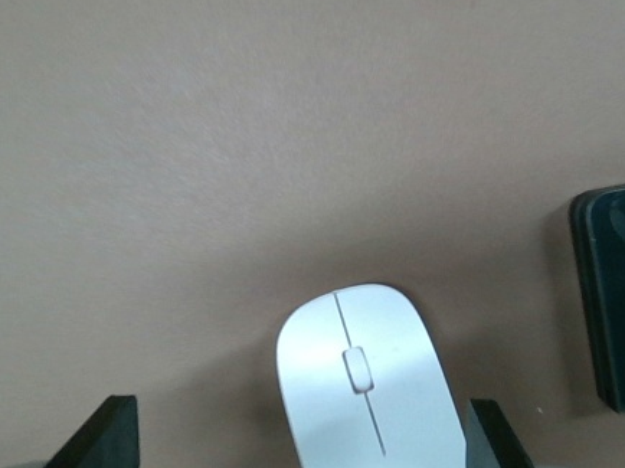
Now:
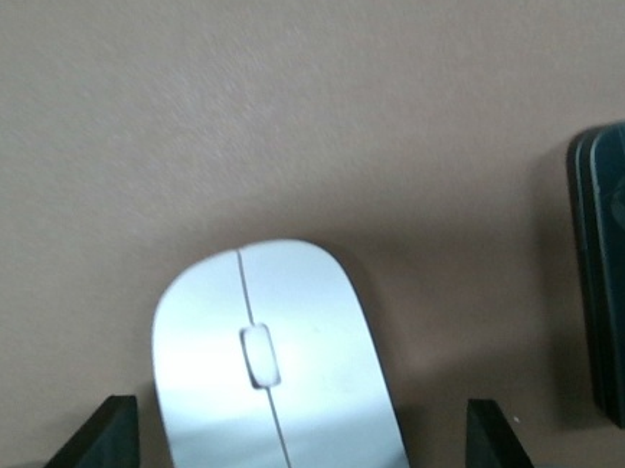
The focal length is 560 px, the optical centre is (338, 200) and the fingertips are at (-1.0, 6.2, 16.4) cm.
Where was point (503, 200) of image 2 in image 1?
[520, 244]
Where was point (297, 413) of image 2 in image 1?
[387, 410]
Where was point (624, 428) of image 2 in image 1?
[621, 413]
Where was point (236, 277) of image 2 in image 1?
[336, 312]
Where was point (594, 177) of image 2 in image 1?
[590, 230]
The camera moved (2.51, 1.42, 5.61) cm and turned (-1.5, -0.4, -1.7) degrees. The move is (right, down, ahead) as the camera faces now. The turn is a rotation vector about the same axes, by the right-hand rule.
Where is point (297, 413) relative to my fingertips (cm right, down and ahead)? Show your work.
Match in image 1: (387, 410)
Lens distortion: small
Without the rotation = (387, 410) rotated by (1.5, 0.4, 1.7) degrees = (384, 395)
Shift in x = 384 - 297 = 87 px
Pixels from centre = 384 - 338 = 46 px
Depth = (focal length × move right - pixels from centre × move ahead) / shift = (560 × 2.51 - 46 × 5.61) / 87 = (1405.6 - 258.06) / 87 = 1147.54 / 87 = 13.2 cm
Right of the camera = (x - centre x) × depth / focal length = (297 - 338) × 13.2 / 560 = -1.0 cm
Down from the camera = (y - centre y) × depth / focal length = (413 - 200) × 13.2 / 560 = 5.0 cm
Offset = (right, down, depth) - fingertips = (-1.0, 5.0, 13.2) - (-1.0, 6.2, 16.4) = (0.0, -1.2, -3.2) cm
Between the fingers? maybe
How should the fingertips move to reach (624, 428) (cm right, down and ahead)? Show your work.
Match in image 1: (621, 413)
Lens distortion: small
Without the rotation = (621, 413) rotated by (1.5, 0.4, 1.7) degrees = (617, 405)
Shift in y = 405 - 428 = -23 px
Pixels from centre = 405 - 200 = 205 px
Depth = (focal length × move down - pixels from centre × move ahead) / shift = (560 × 1.42 - 205 × 5.61) / (-23) = (795.2 - 1150.05) / (-23) = -354.85 / (-23) = 15.4 cm
Right of the camera = (x - centre x) × depth / focal length = (624 - 338) × 15.4 / 560 = 7.9 cm
Down from the camera = (y - centre y) × depth / focal length = (428 - 200) × 15.4 / 560 = 6.3 cm
Offset = (right, down, depth) - fingertips = (7.9, 6.3, 15.4) - (-1.0, 6.2, 16.4) = (8.9, 0.1, -1.0) cm
Between the fingers? no
